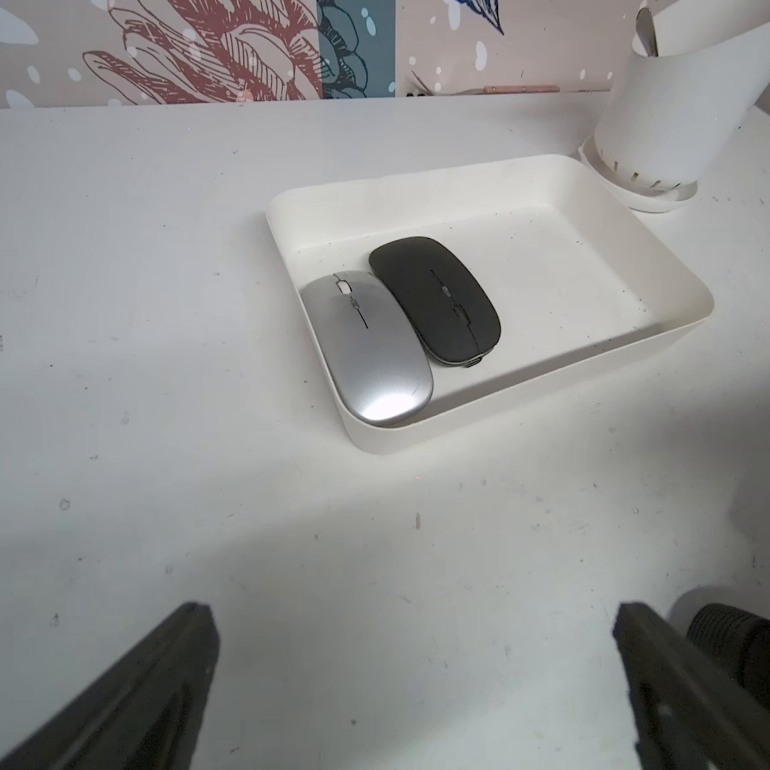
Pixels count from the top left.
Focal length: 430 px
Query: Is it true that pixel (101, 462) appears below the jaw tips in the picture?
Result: No.
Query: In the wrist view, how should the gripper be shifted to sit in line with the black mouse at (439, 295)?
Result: 1.5 centimeters right and 0.4 centimeters up.
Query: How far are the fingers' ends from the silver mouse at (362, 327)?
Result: 18.2 centimeters.
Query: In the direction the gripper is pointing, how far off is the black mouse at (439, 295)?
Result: 21.3 centimeters.
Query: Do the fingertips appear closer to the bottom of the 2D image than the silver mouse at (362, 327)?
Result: Yes.
